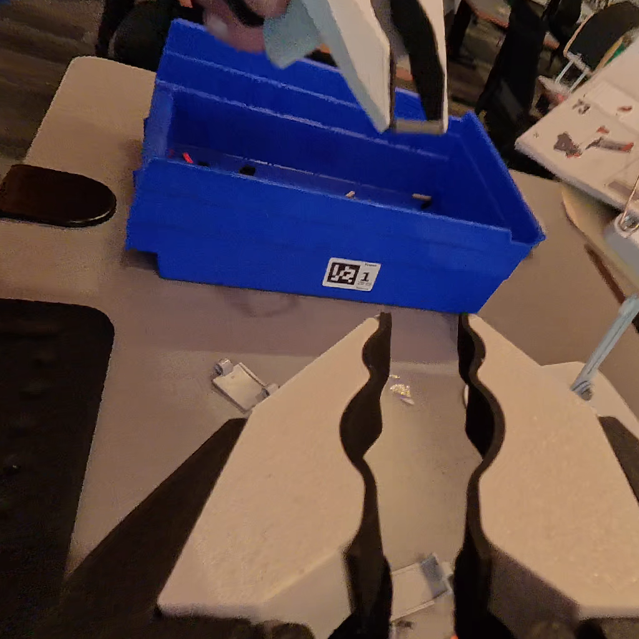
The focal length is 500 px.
point (452, 258) depth from viewpoint: 15.4 inches
point (613, 5) depth from viewpoint: 104.0 inches
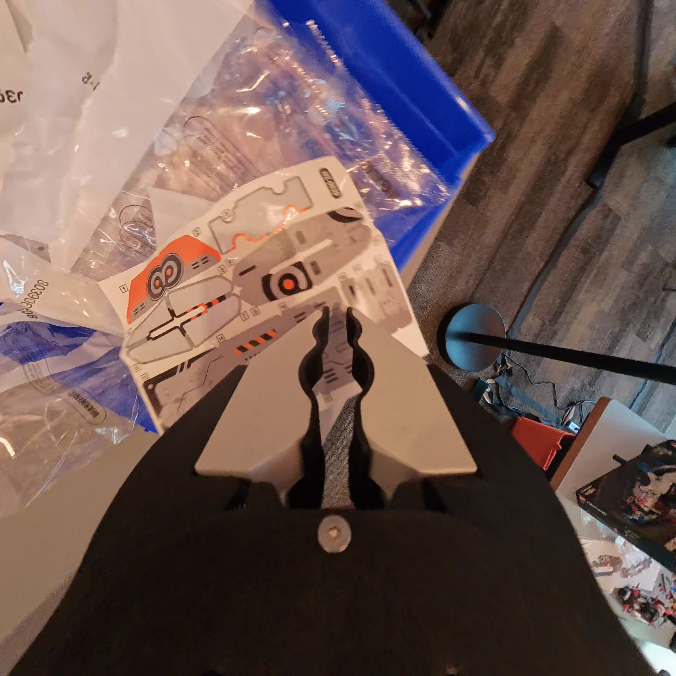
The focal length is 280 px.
point (491, 22) depth from viewpoint: 52.1 inches
point (629, 102) depth from viewpoint: 62.7 inches
